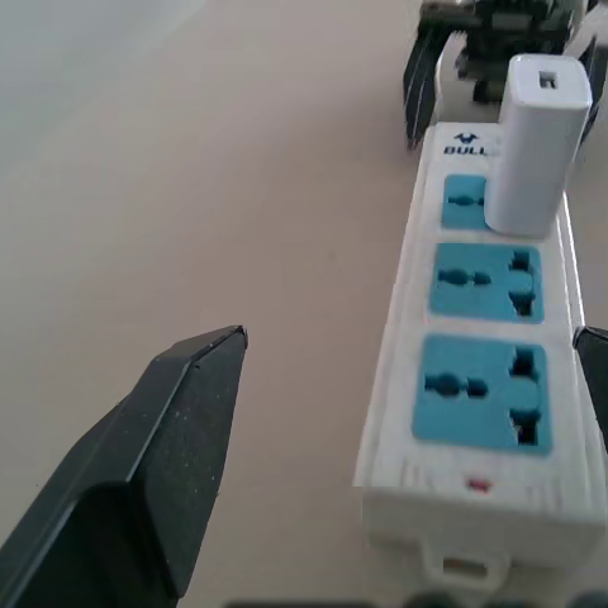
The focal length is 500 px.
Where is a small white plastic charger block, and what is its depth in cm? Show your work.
Location: (546, 95)
Endpoints: (521, 234), (555, 56)
Apparent span = sqrt((555 - 521)^2 + (234 - 56)^2) = 181 px
Actual span: about 5.5 cm
Distance from the camera = focal length * actual span / apparent span = 500 * 5.5 / 181 = 15.2 cm
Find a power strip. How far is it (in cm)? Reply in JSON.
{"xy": [481, 465], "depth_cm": 11.0}
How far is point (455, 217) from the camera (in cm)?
17.5
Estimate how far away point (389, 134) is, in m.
0.286
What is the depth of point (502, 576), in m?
0.123
